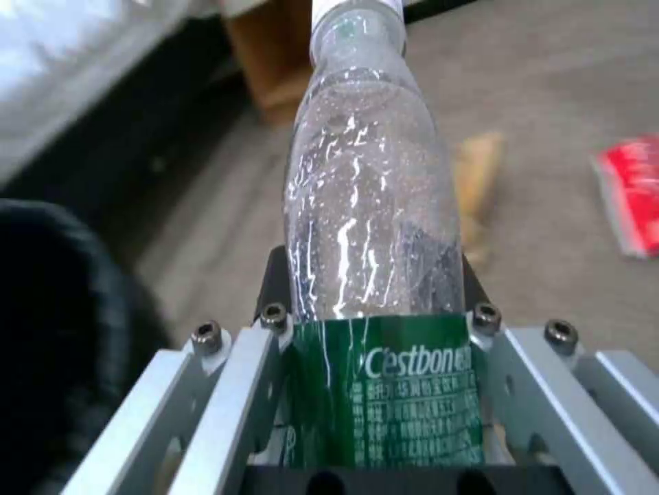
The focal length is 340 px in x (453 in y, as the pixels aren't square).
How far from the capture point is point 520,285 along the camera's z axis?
0.460m

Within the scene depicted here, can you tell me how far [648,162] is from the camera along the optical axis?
18.85 inches

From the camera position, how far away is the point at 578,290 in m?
0.430

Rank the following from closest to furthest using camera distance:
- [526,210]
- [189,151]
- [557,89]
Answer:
[526,210], [557,89], [189,151]

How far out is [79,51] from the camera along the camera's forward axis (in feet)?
2.500

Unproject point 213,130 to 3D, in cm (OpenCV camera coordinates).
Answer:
(-41.0, -31.9, 117.7)

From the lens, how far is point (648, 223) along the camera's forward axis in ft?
1.429

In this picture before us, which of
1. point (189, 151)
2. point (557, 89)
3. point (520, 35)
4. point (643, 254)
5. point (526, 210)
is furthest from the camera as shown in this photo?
point (189, 151)

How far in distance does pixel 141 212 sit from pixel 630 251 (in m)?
1.138

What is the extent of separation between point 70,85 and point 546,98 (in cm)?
104.8

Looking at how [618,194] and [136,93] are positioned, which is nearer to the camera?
[618,194]

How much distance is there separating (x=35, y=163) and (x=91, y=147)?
0.468ft

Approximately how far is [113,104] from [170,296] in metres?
0.488

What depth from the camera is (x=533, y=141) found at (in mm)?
606

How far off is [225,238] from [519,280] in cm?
59.5

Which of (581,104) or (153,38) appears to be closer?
(581,104)

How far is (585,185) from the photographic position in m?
0.515

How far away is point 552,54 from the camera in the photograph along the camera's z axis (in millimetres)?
737

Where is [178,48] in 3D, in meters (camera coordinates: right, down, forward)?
(-0.491, -0.493, 1.079)

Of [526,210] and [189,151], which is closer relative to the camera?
[526,210]

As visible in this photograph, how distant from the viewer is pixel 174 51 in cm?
106.9

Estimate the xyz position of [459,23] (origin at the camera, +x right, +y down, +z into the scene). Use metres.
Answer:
(0.385, -0.504, 0.981)

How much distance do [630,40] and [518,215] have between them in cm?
43.8
